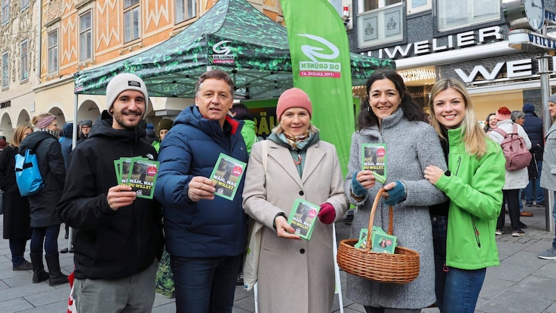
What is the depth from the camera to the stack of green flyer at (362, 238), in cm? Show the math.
Opposite edges: (363, 228), (360, 248)
Real size across the line of sight ≈ 10.7 cm
Apparent size = √((363 - 360)² + (248 - 228)²) = 20 px
Focal length ≈ 410 px
Depth = focal length × real size / apparent size = 410 × 10.7 / 20 = 219.3 cm
